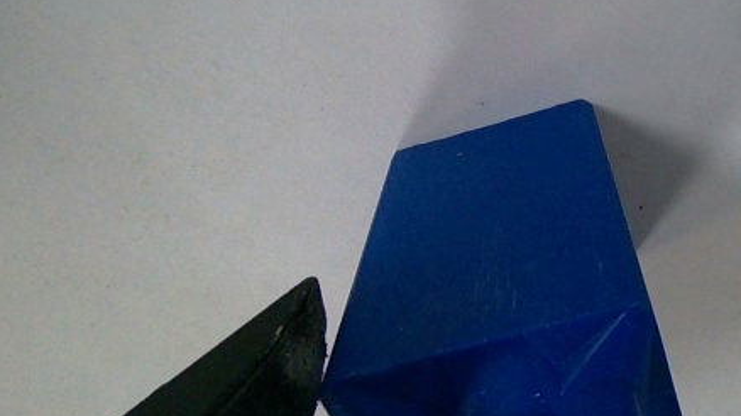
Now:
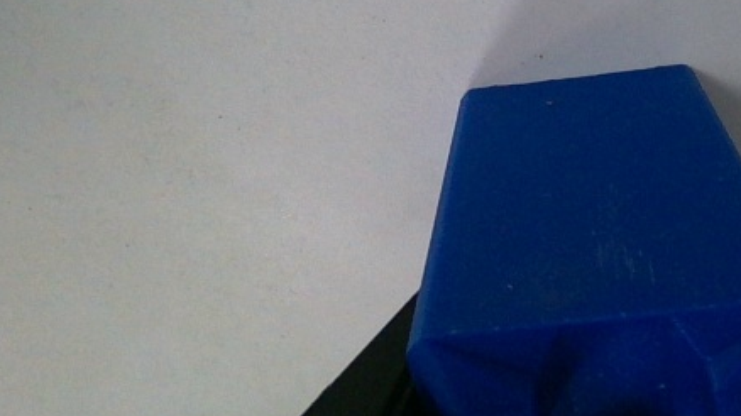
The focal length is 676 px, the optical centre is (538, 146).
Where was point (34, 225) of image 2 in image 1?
[20, 271]
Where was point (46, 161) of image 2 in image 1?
[31, 211]
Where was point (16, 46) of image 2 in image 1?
[3, 109]
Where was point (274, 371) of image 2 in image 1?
hidden
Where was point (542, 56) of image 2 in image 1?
[483, 103]
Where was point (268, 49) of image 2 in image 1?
[235, 105]
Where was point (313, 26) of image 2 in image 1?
[276, 83]
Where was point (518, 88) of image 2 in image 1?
[462, 133]
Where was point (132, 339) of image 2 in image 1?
[114, 374]
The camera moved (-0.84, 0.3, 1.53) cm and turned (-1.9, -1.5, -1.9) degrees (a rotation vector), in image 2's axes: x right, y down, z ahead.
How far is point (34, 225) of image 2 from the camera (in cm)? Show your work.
Same point in image 1: (20, 271)
Lens distortion: too large to triangulate
Depth by eye ≈ 14.5 cm
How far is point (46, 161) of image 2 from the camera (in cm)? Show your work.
Same point in image 1: (31, 211)
Lens distortion: small
With the camera's turn undone = (31, 211) rotated by (1.9, 1.5, 1.9) degrees = (58, 171)
Parallax in x = 58 - 46 = 12 px
Pixels from centre = 58 - 538 = -480 px
Depth = (focal length * move right - pixels from centre * move ahead) / parallax = (676 * (-0.84) - (-480) * 1.53) / 12 = (-567.84 - (-734.4)) / 12 = 166.56 / 12 = 13.9 cm
